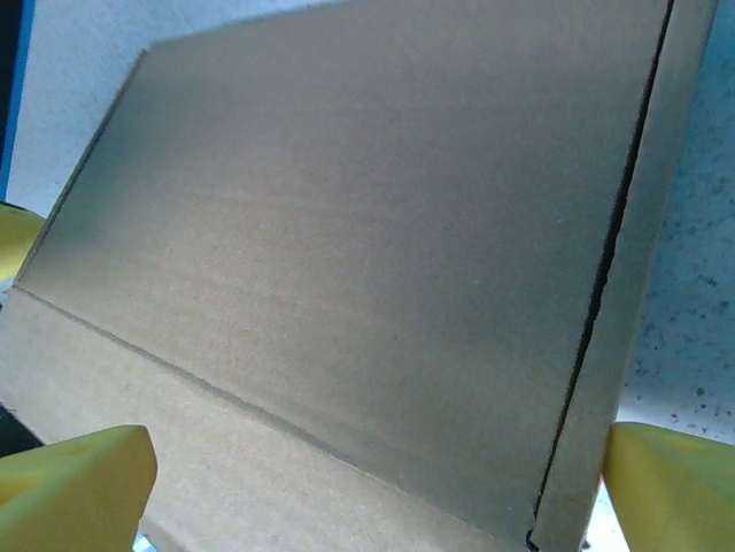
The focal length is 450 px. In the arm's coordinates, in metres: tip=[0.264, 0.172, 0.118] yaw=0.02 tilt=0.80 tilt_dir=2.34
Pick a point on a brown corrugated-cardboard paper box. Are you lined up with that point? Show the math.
Brown corrugated-cardboard paper box: pixel (340, 255)
Going straight down, the gripper lands at: (444, 420)
Error right in the picture ~ -0.044 m
Error up in the picture ~ 0.050 m
Picture right, in the arm's axes = (cos(yaw), sin(yaw)) = (cos(0.02), sin(0.02)) = (1.000, 0.020)
Picture up, in the arm's axes = (-sin(yaw), cos(yaw)) = (-0.020, 1.000)
Move = error right * picture right + error up * picture up = -0.044 * (1.000, 0.020) + 0.050 * (-0.020, 1.000) = (-0.045, 0.049) m
New position = tip + move = (0.264, 0.172) + (-0.045, 0.049) = (0.219, 0.221) m
Distance to move = sqrt((-0.045)**2 + 0.049**2) = 0.067 m
Lined up (within 0.02 m)? 0.067 >= 0.02, so no
